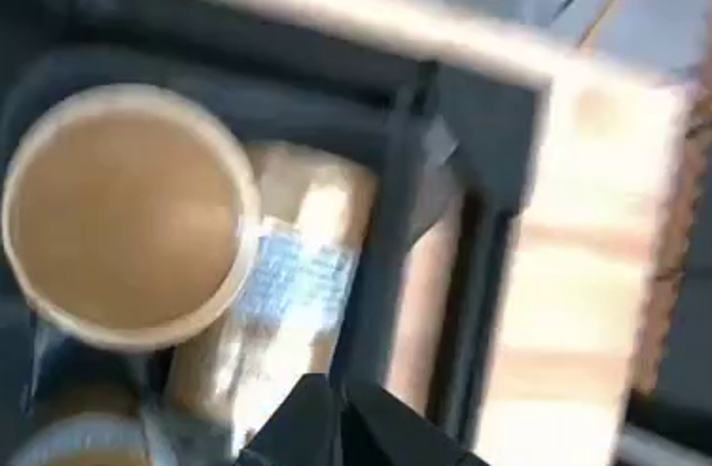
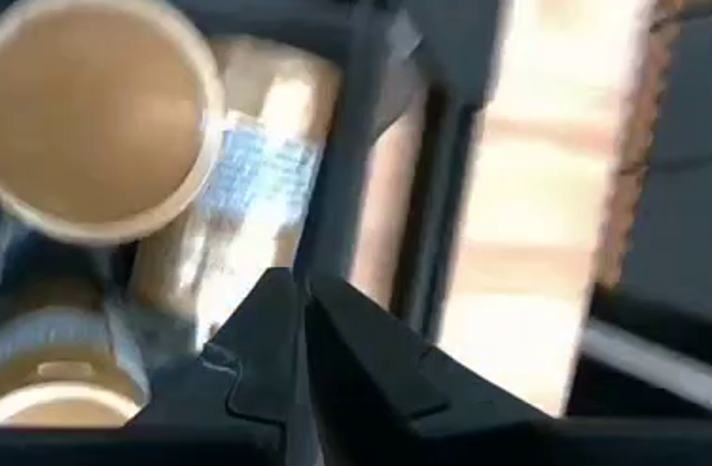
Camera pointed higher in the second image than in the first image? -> no
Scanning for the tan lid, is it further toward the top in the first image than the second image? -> no
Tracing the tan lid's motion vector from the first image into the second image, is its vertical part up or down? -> up
